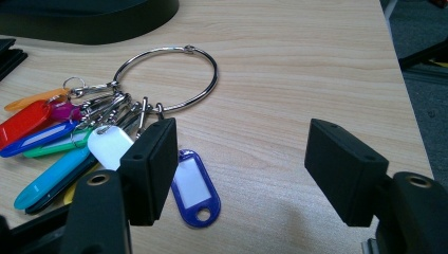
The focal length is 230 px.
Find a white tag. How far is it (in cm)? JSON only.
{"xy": [109, 145], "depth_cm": 13.1}
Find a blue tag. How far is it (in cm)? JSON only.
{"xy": [197, 197], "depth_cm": 12.1}
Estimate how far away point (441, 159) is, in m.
0.786
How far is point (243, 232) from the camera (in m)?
0.112
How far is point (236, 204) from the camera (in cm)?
12.1
